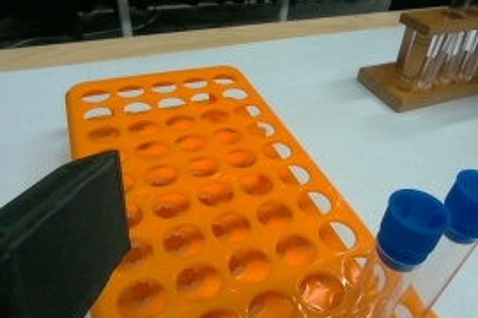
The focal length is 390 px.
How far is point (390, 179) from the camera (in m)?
0.293
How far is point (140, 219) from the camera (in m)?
0.182
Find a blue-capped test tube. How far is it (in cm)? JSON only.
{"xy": [443, 41], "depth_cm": 35.5}
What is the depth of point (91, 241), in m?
0.074
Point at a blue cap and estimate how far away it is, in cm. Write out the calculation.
Pixel: (415, 221)
Edges: (399, 268), (426, 193)
Apparent size = √((426 − 399)² + (268 − 193)²) = 80 px
Physical size ≈ 2.2 cm
Depth = focal length × physical size / apparent size = 390 × 2.2 / 80 = 10.7 cm
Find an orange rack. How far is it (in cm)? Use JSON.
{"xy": [238, 271], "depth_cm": 17.0}
